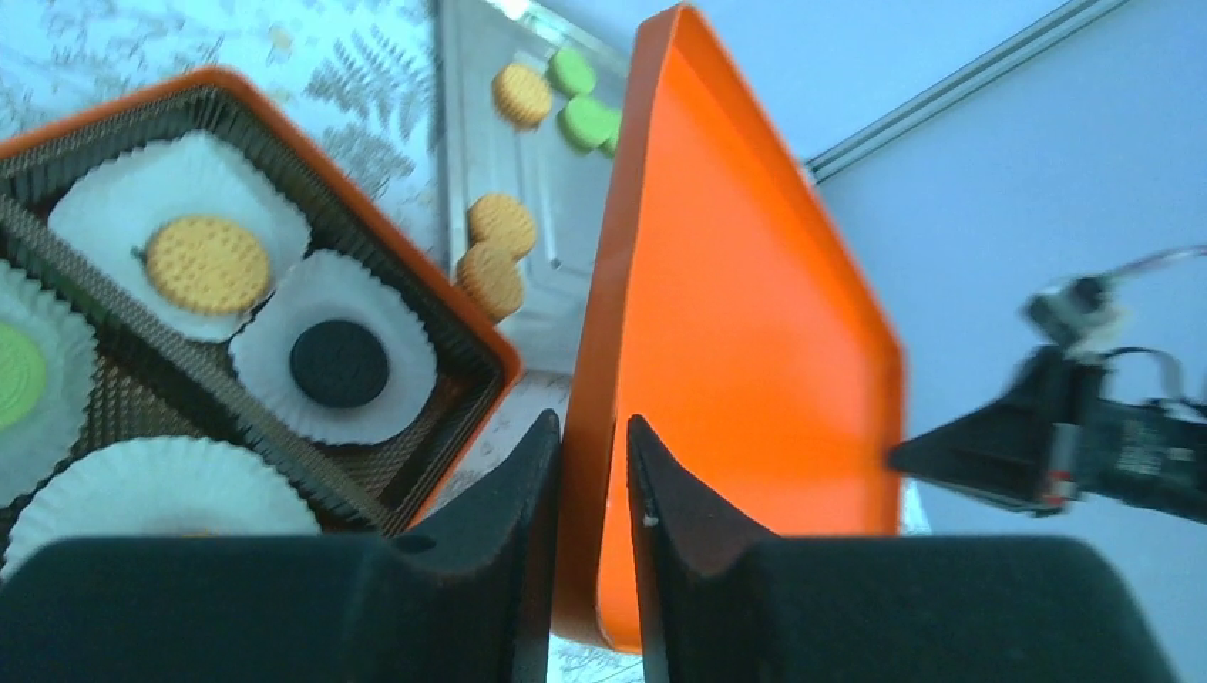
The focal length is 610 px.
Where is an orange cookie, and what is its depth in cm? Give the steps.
Position in the image: (500, 219)
Edges: (468, 209), (536, 236)
Size in pixels = √((536 − 468)² + (236 − 209)²) = 73 px
Real size ≈ 4.9 cm
Distance from the camera = focal length × real size / size in pixels = 610 × 4.9 / 73 = 40.9 cm
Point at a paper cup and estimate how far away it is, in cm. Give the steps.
Position in the image: (329, 290)
Edges: (270, 301), (415, 418)
Size in pixels = √((415 − 270)² + (418 − 301)²) = 186 px
Real size ≈ 9.0 cm
Distance from the camera = focal length × real size / size in pixels = 610 × 9.0 / 186 = 29.5 cm
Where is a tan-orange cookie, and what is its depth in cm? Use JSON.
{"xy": [207, 256], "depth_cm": 27.9}
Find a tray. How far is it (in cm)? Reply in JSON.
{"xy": [525, 164], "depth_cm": 46.7}
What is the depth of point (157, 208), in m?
0.283
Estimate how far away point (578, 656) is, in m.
0.349
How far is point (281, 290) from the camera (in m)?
0.298
